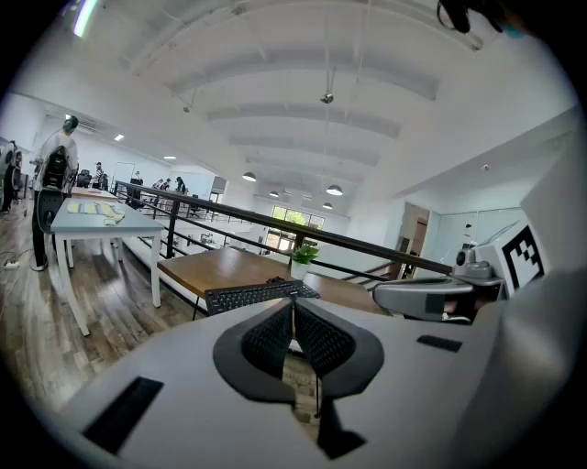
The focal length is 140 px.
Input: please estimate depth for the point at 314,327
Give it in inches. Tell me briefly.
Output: In camera coordinates, the point at 314,327 has a depth of 3.2 inches.
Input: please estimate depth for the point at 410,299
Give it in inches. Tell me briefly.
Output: In camera coordinates, the point at 410,299 has a depth of 3.9 inches.
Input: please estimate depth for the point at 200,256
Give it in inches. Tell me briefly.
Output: In camera coordinates, the point at 200,256 has a depth of 26.0 inches.
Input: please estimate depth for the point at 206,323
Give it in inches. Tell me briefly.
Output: In camera coordinates, the point at 206,323 has a depth of 2.6 inches.
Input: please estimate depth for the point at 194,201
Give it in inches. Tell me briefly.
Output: In camera coordinates, the point at 194,201 has a depth of 46.4 inches.
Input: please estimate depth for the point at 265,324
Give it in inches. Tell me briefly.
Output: In camera coordinates, the point at 265,324 has a depth of 2.9 inches.
